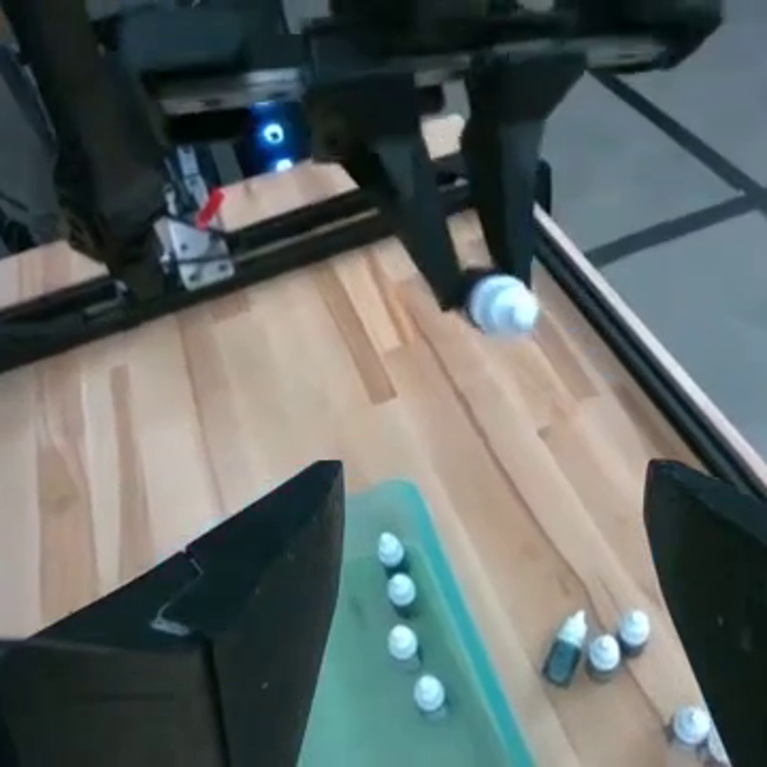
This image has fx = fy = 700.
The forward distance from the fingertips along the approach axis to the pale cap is 0.09 m.
